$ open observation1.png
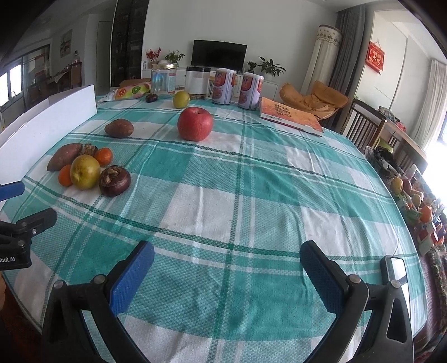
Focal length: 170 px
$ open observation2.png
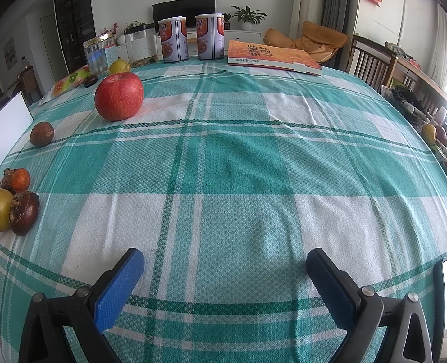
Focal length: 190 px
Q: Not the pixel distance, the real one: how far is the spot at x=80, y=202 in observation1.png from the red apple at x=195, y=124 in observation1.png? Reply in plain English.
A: 8.6 inches
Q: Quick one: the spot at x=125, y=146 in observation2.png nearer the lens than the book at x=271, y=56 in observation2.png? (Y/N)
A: Y.
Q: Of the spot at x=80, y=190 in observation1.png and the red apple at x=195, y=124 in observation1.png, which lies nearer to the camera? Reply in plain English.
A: The spot at x=80, y=190 in observation1.png is closer to the camera.
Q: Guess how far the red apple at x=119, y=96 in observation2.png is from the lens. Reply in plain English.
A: Roughly 7.1 inches.
